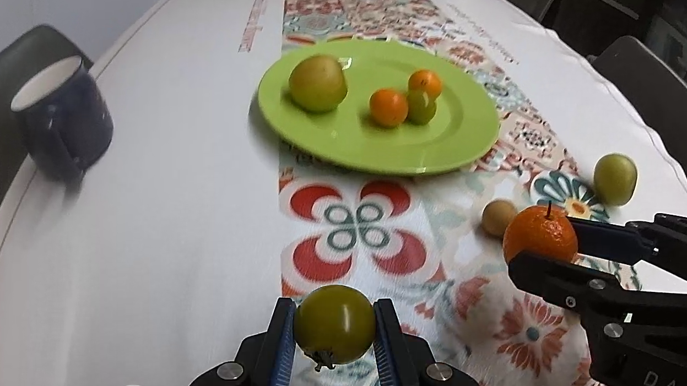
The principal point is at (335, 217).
(1) Hey, could you tell me where the dark mug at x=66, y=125 sits relative to the gripper camera? Give me x, y, z in mm, with the axes defined as x right, y down, z forward.
Solution: (-215, -79, 202)
